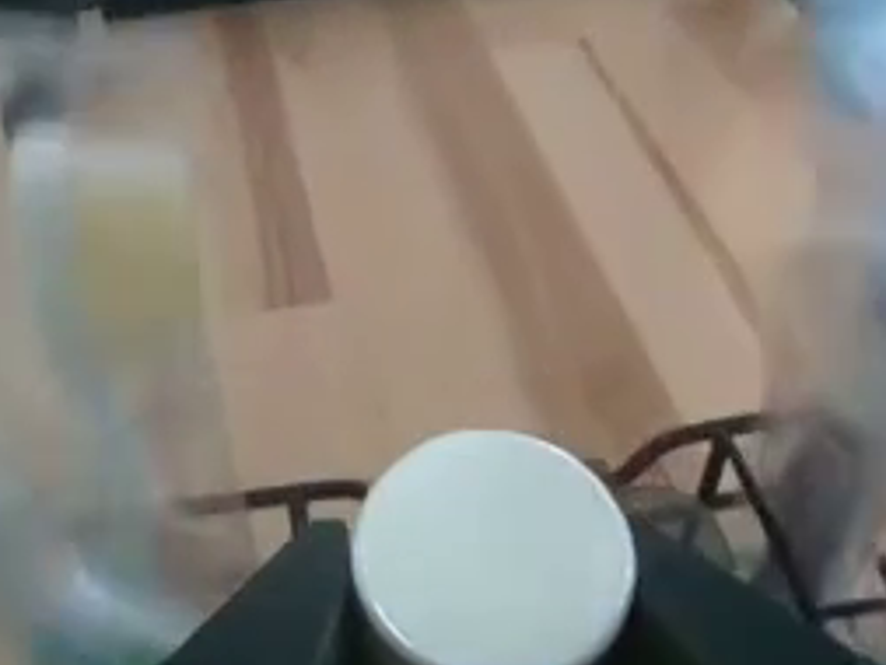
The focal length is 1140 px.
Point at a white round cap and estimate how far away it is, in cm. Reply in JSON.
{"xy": [488, 537], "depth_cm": 9.1}
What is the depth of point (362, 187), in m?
0.42
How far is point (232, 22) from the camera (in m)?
0.51
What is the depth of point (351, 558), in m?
0.09
